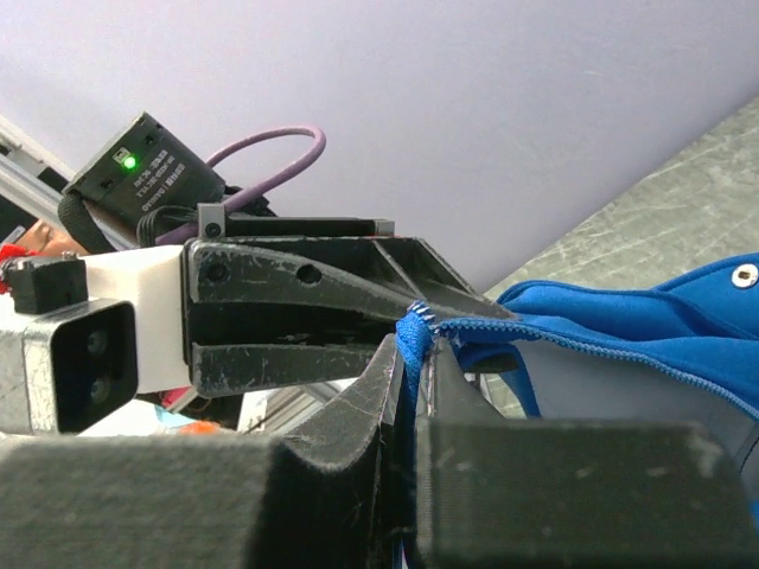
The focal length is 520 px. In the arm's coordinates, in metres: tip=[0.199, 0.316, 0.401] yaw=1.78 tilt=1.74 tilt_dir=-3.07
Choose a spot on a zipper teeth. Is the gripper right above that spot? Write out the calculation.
Zipper teeth: pixel (459, 325)
Where the gripper would land: below the picture
Offset right in the picture ≈ 0.002 m
Offset up in the picture ≈ 0.023 m
Picture right, in the arm's axes = (cos(yaw), sin(yaw)) = (cos(1.78), sin(1.78)) = (-0.208, 0.978)
Picture up, in the arm's axes = (-sin(yaw), cos(yaw)) = (-0.978, -0.208)
Move = offset right · picture right + offset up · picture up = 0.002 · (-0.208, 0.978) + 0.023 · (-0.978, -0.208) = (-0.023, -0.003) m
New position = tip + move = (0.199, 0.316) + (-0.023, -0.003) = (0.176, 0.313) m
Length of the move = √((-0.023)² + (-0.003)²) = 0.023 m
Lined up (within 0.02 m)? 0.023 ≥ 0.02, so no
